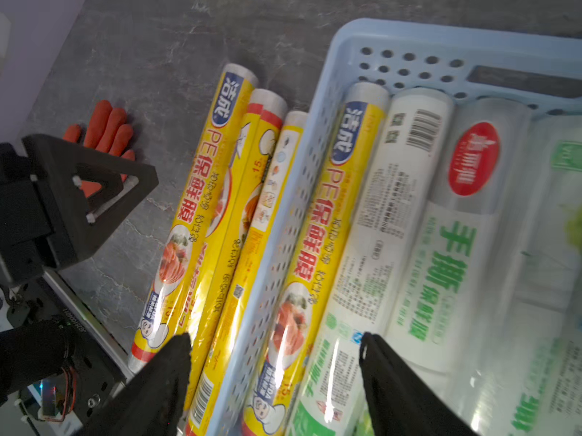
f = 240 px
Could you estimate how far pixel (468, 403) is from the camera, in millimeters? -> 173 millimeters
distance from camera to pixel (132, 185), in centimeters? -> 17.1 centimeters
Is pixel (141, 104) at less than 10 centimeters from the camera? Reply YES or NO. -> NO
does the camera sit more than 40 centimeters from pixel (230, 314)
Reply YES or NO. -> NO
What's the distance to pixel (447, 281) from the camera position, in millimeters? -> 177 millimeters
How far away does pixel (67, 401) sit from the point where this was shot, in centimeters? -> 27.4 centimeters
